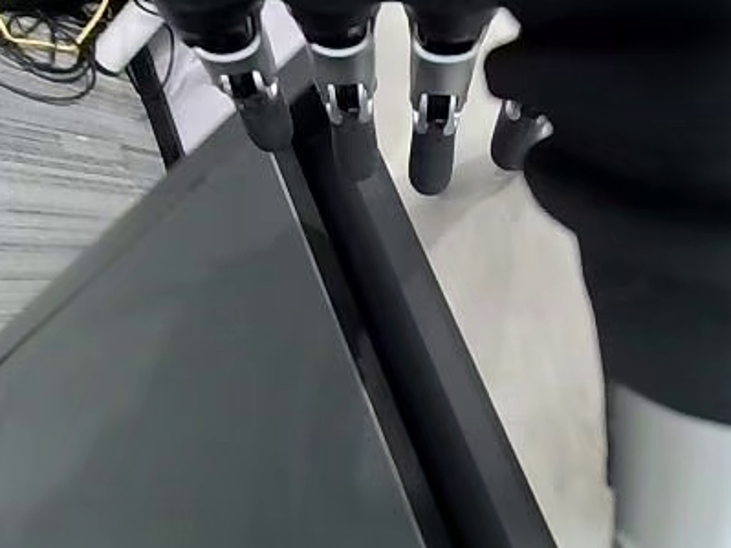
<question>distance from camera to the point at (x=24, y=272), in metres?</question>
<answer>approx. 0.713 metres</answer>
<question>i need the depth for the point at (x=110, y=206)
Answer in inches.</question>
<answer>approx. 33.1 inches</answer>
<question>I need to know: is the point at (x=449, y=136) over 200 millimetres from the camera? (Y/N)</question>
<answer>N</answer>
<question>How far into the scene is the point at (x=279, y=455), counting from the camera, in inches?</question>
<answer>approx. 9.1 inches</answer>
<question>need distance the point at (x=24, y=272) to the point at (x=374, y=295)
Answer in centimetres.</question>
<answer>approx. 65.0 centimetres</answer>
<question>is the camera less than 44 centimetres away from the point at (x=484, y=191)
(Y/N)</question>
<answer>Y</answer>
